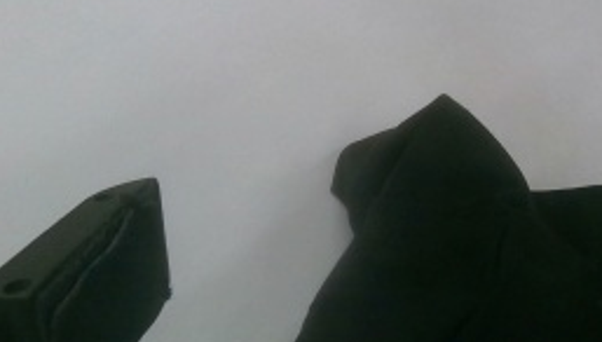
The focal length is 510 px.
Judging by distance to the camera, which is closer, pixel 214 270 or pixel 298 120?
pixel 214 270

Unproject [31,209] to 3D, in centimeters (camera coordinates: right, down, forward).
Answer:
(-10.3, 1.5, 20.1)

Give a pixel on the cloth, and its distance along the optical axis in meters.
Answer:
(446, 275), 0.185 meters

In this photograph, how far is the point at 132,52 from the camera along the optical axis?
0.26 meters

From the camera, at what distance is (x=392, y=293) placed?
0.594 feet

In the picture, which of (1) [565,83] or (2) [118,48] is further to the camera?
(1) [565,83]

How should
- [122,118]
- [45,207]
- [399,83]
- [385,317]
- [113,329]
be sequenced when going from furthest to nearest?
1. [399,83]
2. [122,118]
3. [45,207]
4. [385,317]
5. [113,329]

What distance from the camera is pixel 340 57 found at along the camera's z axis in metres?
0.29

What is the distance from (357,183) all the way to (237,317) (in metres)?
0.07

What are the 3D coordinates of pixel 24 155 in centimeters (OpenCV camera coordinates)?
(-11.3, -0.6, 21.5)

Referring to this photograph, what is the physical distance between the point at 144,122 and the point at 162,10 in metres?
0.09

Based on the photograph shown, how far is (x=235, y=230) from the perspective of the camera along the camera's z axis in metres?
0.21

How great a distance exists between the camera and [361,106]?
26.5cm

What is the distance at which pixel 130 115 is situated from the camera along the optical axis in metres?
0.24

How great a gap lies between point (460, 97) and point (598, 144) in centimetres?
8.3

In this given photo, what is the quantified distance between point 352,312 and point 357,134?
0.10 meters

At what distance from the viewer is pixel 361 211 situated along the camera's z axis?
0.21 m

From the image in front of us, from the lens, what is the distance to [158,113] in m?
0.24
